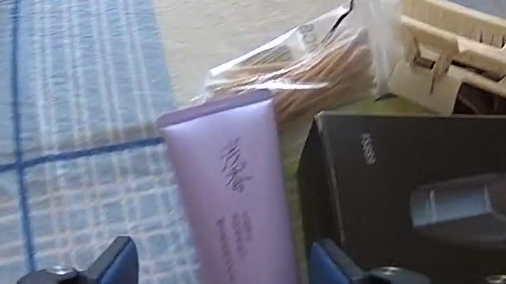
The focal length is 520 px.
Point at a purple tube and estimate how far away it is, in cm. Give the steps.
Location: (221, 146)
Edges: (197, 252), (291, 236)
Size in pixels = sqrt((291 - 197)^2 + (252 - 236)^2) = 95 px
Physical size: about 3.3 cm
Distance = focal length * physical size / size in pixels = 520 * 3.3 / 95 = 18.1 cm
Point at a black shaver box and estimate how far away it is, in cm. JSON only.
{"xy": [467, 202], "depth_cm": 16.9}
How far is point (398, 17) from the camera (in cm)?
21.1
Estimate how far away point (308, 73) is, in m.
0.20
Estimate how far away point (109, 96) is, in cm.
22.9
